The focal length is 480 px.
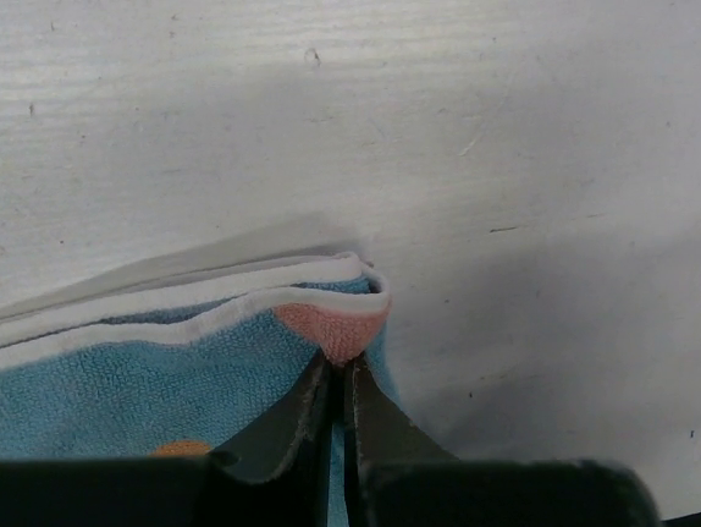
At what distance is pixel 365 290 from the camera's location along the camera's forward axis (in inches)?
5.94

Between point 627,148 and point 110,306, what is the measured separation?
0.177m

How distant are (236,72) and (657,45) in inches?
5.24

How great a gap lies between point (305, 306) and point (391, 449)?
74 millimetres

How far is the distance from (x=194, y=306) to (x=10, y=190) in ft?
0.198

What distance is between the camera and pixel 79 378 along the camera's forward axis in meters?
0.148

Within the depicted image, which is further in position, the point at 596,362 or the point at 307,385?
the point at 596,362

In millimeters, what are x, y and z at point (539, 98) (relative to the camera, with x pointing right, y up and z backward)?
(60, 53, -150)

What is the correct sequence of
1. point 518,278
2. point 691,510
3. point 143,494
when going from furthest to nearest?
point 691,510
point 518,278
point 143,494

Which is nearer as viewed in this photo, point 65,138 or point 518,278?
point 65,138

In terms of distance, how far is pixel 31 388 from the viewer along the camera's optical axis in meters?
0.147

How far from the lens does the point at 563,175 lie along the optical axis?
0.522 ft

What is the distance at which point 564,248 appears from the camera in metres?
0.168

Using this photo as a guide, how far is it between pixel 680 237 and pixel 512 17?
0.340 feet

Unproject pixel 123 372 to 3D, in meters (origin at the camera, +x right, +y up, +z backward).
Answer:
(-0.071, -0.034, -0.151)

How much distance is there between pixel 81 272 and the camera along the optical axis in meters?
0.148

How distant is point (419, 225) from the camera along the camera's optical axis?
0.518 feet

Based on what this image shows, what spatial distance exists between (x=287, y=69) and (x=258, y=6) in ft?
0.057

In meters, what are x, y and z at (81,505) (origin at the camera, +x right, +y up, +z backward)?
(-0.018, -0.016, -0.032)

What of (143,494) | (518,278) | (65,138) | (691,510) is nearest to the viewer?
(143,494)

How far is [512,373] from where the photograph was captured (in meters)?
0.181

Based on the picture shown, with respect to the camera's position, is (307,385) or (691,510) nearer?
(307,385)

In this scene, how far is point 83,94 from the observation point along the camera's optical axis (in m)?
0.134
